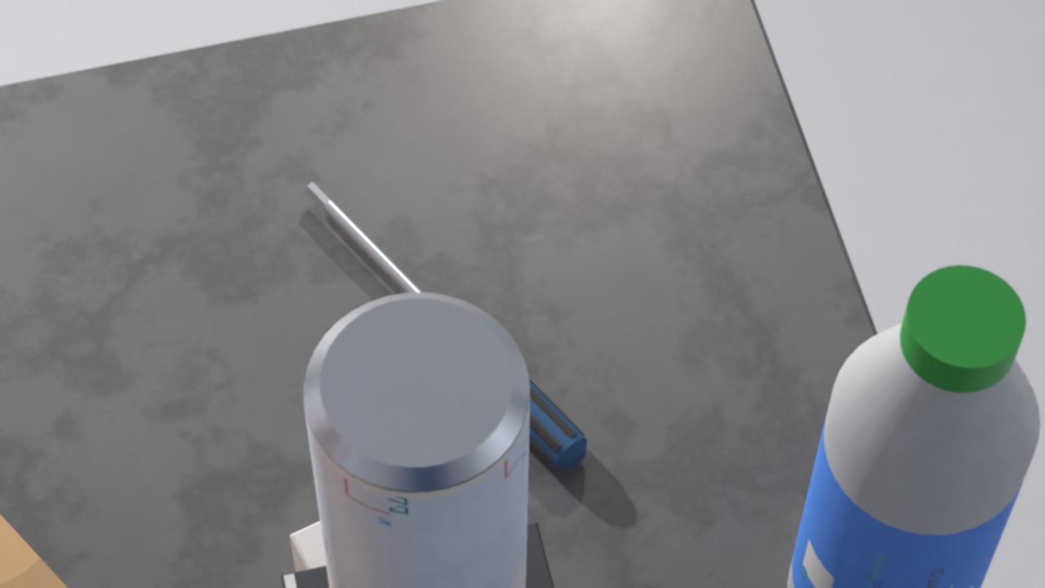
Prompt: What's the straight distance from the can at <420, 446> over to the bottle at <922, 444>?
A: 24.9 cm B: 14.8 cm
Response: B

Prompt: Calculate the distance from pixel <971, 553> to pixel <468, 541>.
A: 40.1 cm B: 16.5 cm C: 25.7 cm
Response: B

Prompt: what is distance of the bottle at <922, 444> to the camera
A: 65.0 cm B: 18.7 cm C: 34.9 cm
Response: A

